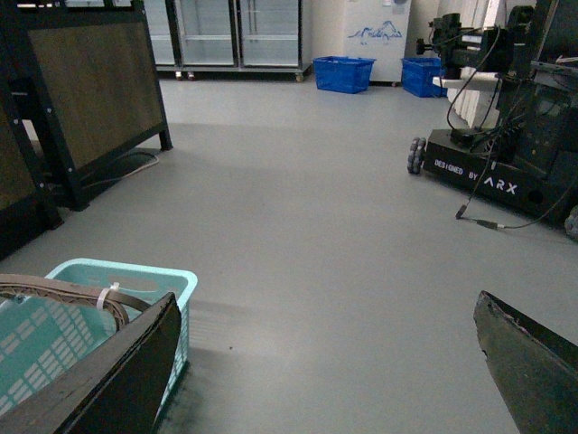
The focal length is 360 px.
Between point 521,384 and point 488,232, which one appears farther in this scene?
point 488,232

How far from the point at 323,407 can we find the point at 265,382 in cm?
11.8

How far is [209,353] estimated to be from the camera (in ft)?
2.436

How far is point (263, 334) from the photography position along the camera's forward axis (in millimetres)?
791

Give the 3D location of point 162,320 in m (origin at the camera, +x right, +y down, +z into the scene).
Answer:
(-0.032, 0.025, 0.090)

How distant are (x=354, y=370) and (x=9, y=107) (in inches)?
45.09

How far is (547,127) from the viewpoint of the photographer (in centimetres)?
102.1

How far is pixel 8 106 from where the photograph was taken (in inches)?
39.58

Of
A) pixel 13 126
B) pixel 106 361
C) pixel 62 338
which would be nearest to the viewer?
pixel 106 361

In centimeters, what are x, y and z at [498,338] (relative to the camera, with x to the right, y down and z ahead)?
(5.2, 2.9, 8.9)

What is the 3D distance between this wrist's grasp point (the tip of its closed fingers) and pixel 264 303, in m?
0.799

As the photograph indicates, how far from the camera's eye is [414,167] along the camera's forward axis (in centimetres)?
150.7

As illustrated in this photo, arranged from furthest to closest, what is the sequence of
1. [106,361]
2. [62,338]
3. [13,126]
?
1. [13,126]
2. [62,338]
3. [106,361]

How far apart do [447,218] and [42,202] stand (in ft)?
4.392

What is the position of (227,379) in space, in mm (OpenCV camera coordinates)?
(-121, 307, 698)

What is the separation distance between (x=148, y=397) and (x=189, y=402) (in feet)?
2.159

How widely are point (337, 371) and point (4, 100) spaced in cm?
112.5

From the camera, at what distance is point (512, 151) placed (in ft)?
3.872

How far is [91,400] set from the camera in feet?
0.223

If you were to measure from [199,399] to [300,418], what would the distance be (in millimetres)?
192

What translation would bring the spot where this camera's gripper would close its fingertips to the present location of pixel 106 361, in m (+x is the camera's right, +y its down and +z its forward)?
(-0.044, 0.005, -0.031)

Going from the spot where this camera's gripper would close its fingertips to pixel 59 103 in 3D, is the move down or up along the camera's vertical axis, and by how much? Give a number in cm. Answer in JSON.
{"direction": "up", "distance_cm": 39.9}

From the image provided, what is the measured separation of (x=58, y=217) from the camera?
47.47 inches

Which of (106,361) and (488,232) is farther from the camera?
(488,232)

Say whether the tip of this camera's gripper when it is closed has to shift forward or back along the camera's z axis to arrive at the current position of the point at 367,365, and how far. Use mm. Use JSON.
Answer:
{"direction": "forward", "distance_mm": 619}

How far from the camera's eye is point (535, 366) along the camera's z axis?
0.077 metres

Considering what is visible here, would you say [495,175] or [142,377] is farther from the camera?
[495,175]
